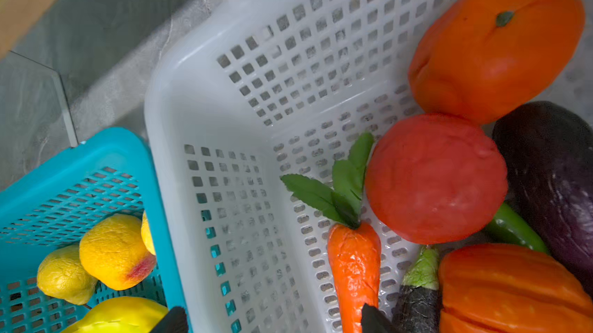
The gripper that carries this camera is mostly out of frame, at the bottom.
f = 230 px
Current distance from fingertips to the eggplant at 544,138 in cm?
Answer: 17.5 cm
How far to the left or right of where the gripper is pointing is the carrot at 353,245 in cm?
Answer: 5.7 cm right
Robot self-check: advance 10 cm in gripper direction; still short of the carrot at 353,245? Reply YES or NO.
Answer: NO
